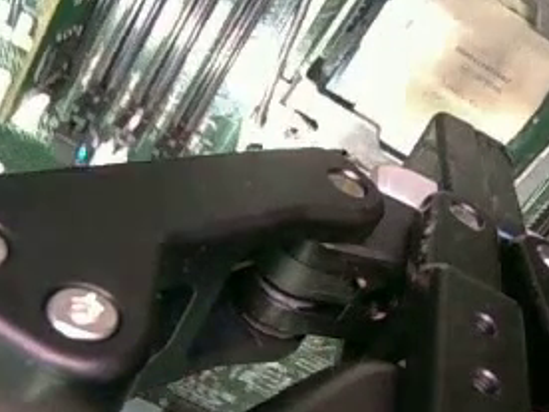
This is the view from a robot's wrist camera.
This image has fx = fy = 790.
[request] Calculate the distance from pixel column 486, row 217 to pixel column 110, row 239. (Unit: inches)
[reply] 2.8
[request] Give me the depth of pixel column 329, row 198. (Unit: inches)
[reply] 4.5
[request] Find the depth of pixel column 110, row 239. (Unit: inches)
[reply] 3.4
